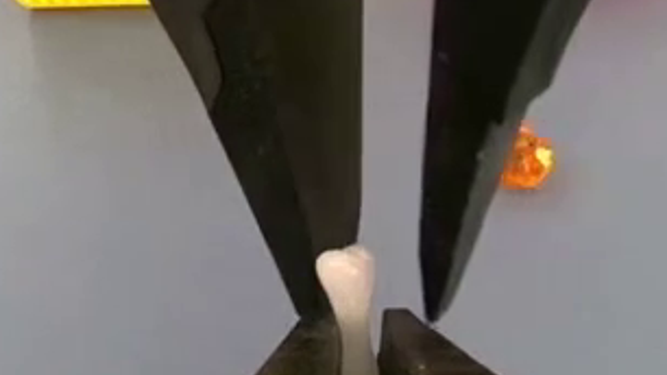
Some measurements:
Of the spot at pixel <659, 308> and the small white plastic bone trinket near <349, 291>, the more distant from the viewpoint is the spot at pixel <659, 308>.
In the depth comparison of the spot at pixel <271, 345> and the spot at pixel <317, 62>, the closer one is the spot at pixel <317, 62>.
The camera depth at the spot at pixel <565, 334> is 218 millimeters.
